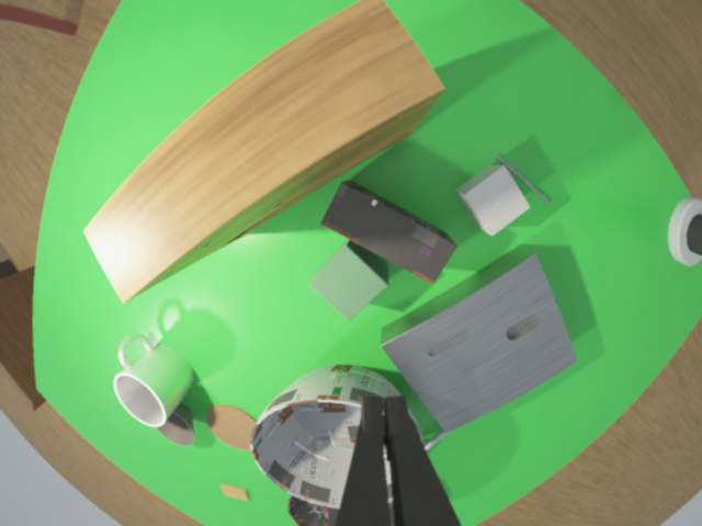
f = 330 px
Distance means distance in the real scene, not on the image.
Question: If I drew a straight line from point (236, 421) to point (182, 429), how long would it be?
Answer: 0.105 m

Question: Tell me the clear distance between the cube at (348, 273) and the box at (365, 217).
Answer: 0.006 m

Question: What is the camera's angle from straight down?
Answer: 18°

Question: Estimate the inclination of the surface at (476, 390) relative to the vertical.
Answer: 90°

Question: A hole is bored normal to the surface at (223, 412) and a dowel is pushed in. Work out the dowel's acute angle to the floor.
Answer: 90°

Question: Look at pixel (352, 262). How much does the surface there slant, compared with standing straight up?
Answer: 89°

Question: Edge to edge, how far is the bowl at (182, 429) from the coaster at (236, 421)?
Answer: 0.021 m

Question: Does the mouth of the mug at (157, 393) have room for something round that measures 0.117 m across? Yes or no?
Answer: No

